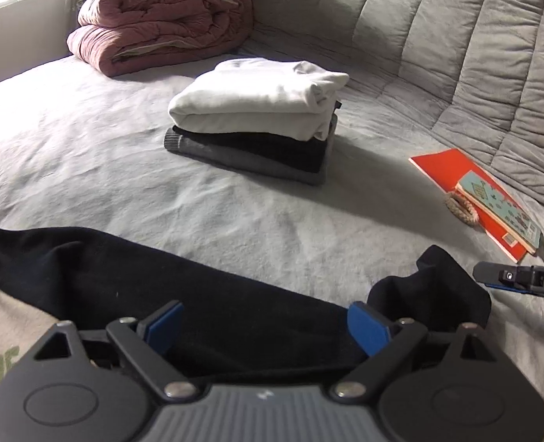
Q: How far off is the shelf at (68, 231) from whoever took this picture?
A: no shelf in view
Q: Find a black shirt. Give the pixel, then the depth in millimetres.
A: (191, 293), 194 millimeters
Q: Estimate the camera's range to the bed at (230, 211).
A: 277 millimeters
